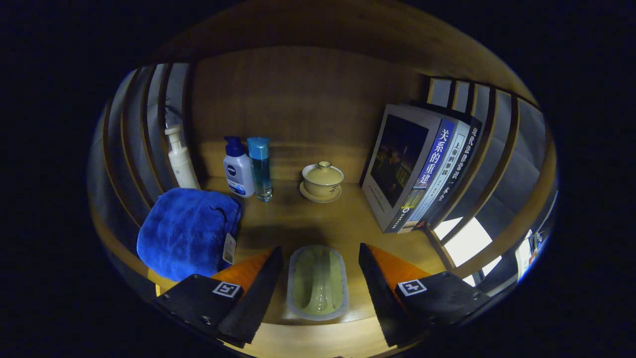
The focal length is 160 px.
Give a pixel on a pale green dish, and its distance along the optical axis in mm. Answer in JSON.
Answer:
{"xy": [317, 282], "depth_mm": 151}

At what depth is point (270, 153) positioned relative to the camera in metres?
0.363

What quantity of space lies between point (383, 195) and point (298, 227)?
179mm

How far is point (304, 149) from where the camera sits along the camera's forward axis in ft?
1.197

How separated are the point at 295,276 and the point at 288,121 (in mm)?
323

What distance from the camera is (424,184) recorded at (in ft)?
0.710

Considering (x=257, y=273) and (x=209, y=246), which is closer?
(x=257, y=273)

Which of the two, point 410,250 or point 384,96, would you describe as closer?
point 410,250

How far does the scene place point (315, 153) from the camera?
1.227ft

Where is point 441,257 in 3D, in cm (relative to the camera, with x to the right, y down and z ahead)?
(23.6, 16.3, 22.6)

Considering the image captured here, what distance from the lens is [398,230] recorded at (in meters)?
0.287

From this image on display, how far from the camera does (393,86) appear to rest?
0.908 ft

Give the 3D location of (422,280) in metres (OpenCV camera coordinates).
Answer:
(0.057, 0.063, 0.064)

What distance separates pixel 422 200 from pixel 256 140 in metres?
0.307

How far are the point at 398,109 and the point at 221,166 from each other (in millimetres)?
439

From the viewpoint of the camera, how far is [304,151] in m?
0.369

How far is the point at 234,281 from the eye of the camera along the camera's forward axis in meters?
0.076

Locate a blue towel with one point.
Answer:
[186,231]

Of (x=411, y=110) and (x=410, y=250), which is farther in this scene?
(x=410, y=250)
